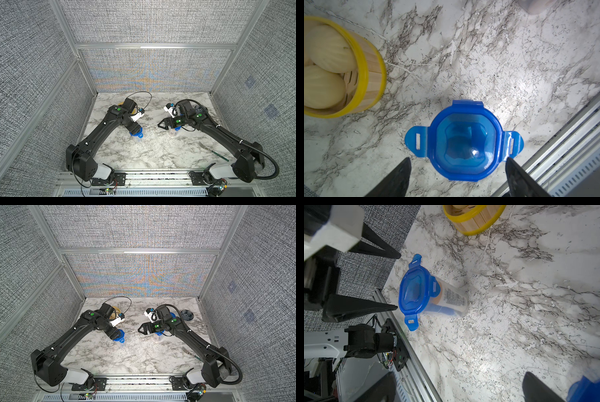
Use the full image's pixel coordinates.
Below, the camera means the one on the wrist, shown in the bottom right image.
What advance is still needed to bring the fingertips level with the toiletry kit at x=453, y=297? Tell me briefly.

Around 194 mm forward.

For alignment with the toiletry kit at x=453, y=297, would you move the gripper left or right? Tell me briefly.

Left, no doubt.

